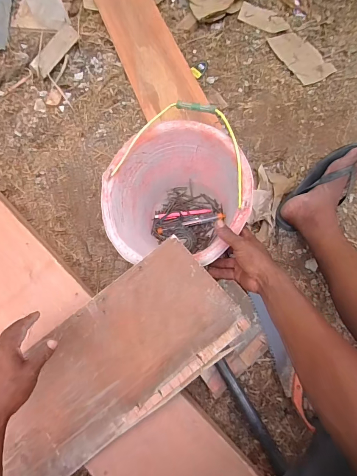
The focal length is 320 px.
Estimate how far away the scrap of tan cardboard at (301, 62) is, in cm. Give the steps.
Opposite edges: (281, 34), (322, 80)
Real size ≈ 19.8 cm
Apparent size = √((322 - 281)² + (80 - 34)²) = 62 px
Depth = focal length × real size / apparent size = 320 × 19.8 / 62 = 102.2 cm
